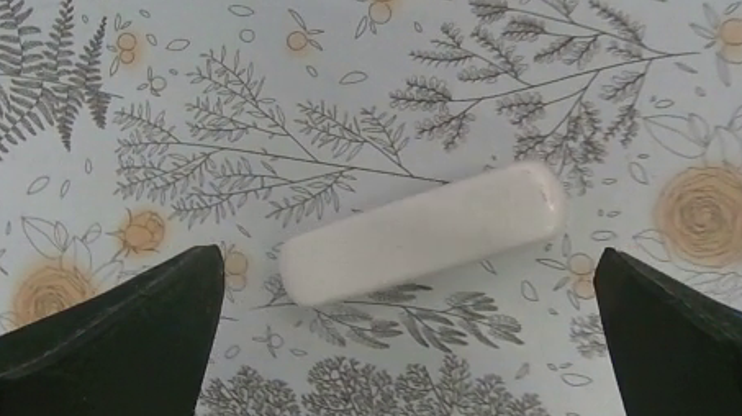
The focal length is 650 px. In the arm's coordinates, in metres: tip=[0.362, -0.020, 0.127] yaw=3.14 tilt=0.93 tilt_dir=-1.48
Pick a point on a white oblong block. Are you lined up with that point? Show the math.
White oblong block: pixel (506, 208)
Spot straight below the gripper: (436, 249)
Error right in the image ≈ 0.023 m
Error up in the image ≈ 0.013 m
Image right, in the arm's axes = (cos(yaw), sin(yaw)) = (cos(3.14), sin(3.14)) = (-1.000, 0.002)
Image up, in the arm's axes = (-sin(yaw), cos(yaw)) = (-0.002, -1.000)
Move = error right × image right + error up × image up = 0.023 × (-1.000, 0.002) + 0.013 × (-0.002, -1.000) = (-0.023, -0.013) m
New position = tip + move = (0.362, -0.020) + (-0.023, -0.013) = (0.339, -0.033) m
Distance to move = √((-0.023)² + (-0.013)²) = 0.026 m
Lined up (within 0.02 m)? 0.026 ≥ 0.02, so no
